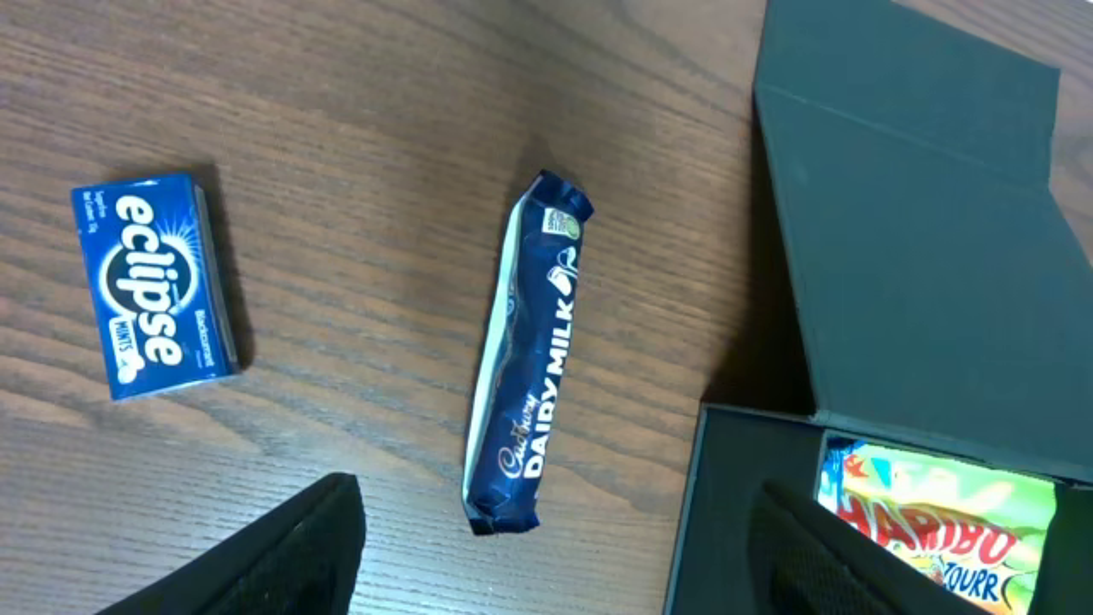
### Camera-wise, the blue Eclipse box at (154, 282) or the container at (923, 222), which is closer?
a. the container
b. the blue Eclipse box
b. the blue Eclipse box

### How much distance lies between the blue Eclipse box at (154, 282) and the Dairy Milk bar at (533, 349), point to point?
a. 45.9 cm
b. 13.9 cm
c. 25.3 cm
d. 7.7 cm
b. 13.9 cm

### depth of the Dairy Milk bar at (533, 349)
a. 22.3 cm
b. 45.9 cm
a. 22.3 cm

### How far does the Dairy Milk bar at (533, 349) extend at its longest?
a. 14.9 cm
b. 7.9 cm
a. 14.9 cm

